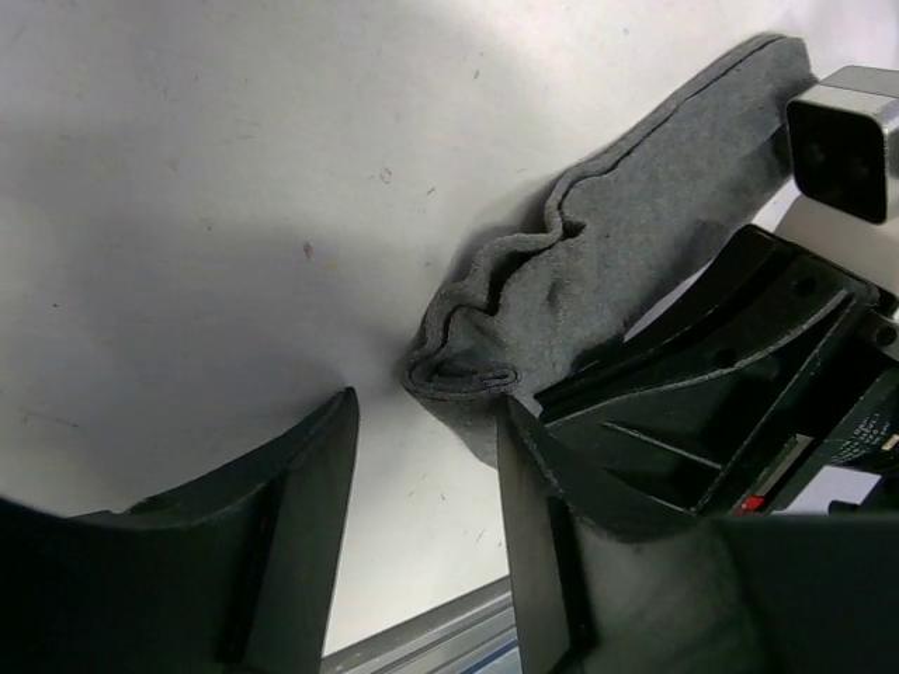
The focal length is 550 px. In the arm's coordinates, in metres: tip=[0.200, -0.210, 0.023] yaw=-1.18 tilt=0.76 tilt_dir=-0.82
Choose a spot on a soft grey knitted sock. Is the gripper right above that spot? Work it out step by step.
Soft grey knitted sock: pixel (638, 216)
Spot straight below the gripper: (390, 376)
Offset right in the image: about 0.102 m
Offset up in the image: about 0.024 m
Image right, in the arm's axes = (cos(yaw), sin(yaw)) = (cos(-1.18), sin(-1.18)) = (0.381, -0.925)
Image up, in the arm's axes = (-sin(yaw), cos(yaw)) = (0.925, 0.381)
Move = offset right * image right + offset up * image up = 0.102 * (0.381, -0.925) + 0.024 * (0.925, 0.381) = (0.061, -0.085) m
New position = tip + move = (0.200, -0.210) + (0.061, -0.085) = (0.261, -0.295) m
Distance to move = sqrt(0.061^2 + (-0.085)^2) = 0.105 m
Lined up (within 0.02 m)? 0.105 >= 0.02, so no
